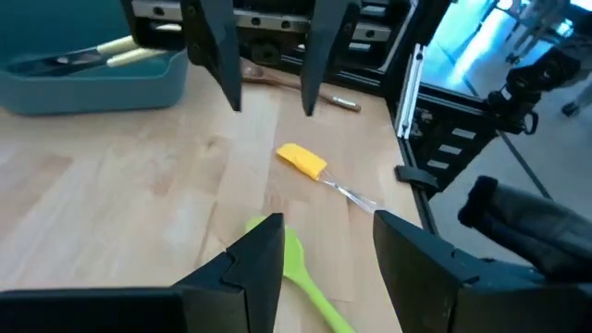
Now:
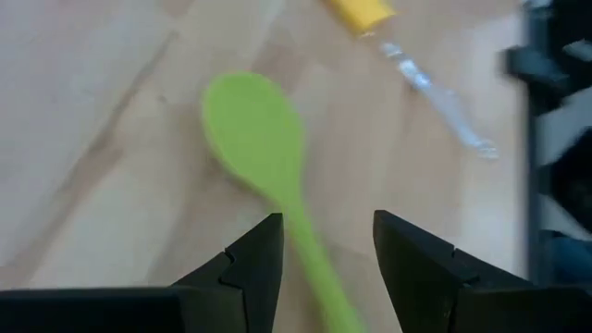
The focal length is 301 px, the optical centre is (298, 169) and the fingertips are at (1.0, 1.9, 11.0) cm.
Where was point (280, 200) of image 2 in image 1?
[299, 281]
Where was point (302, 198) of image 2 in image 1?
[308, 277]
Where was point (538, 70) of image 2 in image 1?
[417, 177]
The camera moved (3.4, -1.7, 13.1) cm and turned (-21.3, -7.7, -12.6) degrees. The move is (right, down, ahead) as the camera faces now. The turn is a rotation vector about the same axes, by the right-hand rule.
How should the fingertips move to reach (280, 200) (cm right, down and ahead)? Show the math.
Same point in image 1: (299, 281)
Lens distortion: small
With the camera's turn undone = (299, 281) rotated by (21.3, 7.7, 12.6) degrees = (327, 167)
Disparity in x = 327 − 280 = 47 px
Pixels from centre = 327 − 298 = 29 px
Depth = (focal length × move right − pixels from centre × move ahead) ÷ disparity = (301 × 3.4 − 29 × 13.1) ÷ 47 = (1023.4 − 379.9) ÷ 47 = 643.5 ÷ 47 = 13.7 cm
Right of the camera = (x − centre x) × depth ÷ focal length = (280 − 298) × 13.7 ÷ 301 = -0.8 cm
Down from the camera = (y − centre y) × depth ÷ focal length = (200 − 169) × 13.7 ÷ 301 = 1.4 cm
Offset = (right, down, depth) − fingertips = (-0.8, 1.4, 13.7) − (1.0, 1.9, 11.0) = (-1.8, -0.5, 2.7) cm
Between the fingers? no
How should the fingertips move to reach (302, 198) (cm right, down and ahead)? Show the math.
Same point in image 1: (308, 277)
Lens distortion: small
With the camera's turn undone = (308, 277) rotated by (21.3, 7.7, 12.6) degrees = (336, 166)
Disparity in x = 336 − 302 = 34 px
Pixels from centre = 336 − 298 = 38 px
Depth = (focal length × move right − pixels from centre × move ahead) ÷ disparity = (301 × 3.4 − 38 × 13.1) ÷ 34 = (1023.4 − 497.8) ÷ 34 = 525.6 ÷ 34 = 15.5 cm
Right of the camera = (x − centre x) × depth ÷ focal length = (302 − 298) × 15.5 ÷ 301 = 0.2 cm
Down from the camera = (y − centre y) × depth ÷ focal length = (198 − 169) × 15.5 ÷ 301 = 1.5 cm
Offset = (right, down, depth) − fingertips = (0.2, 1.5, 15.5) − (1.0, 1.9, 11.0) = (-0.8, -0.4, 4.5) cm
Between the fingers? no
